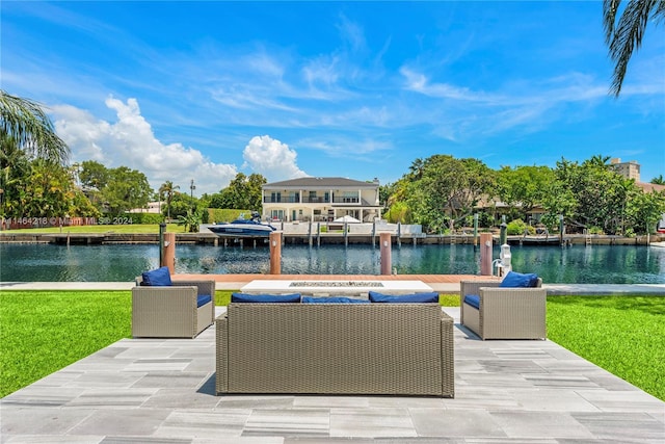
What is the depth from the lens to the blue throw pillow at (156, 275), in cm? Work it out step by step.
Edge pixels: (141, 276), (170, 276)
Physical size across the line of sight ≈ 35.6 cm
Size in the image = 170 - 141 = 29 px
Focal length ≈ 450 px
Depth = focal length * physical size / size in the image = 450 * 35.6 / 29 = 552.4 cm
